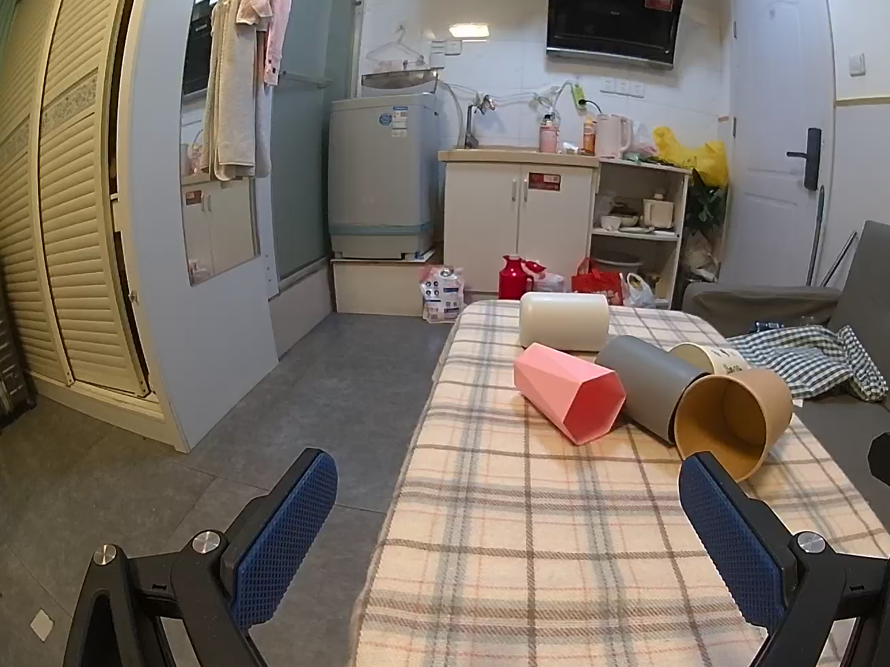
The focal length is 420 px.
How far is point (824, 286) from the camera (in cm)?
112.2
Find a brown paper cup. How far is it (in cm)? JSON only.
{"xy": [731, 416], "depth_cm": 34.7}
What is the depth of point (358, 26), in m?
1.796
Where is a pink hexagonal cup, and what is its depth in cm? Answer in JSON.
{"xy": [580, 395], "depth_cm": 32.3}
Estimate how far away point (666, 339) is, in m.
0.561
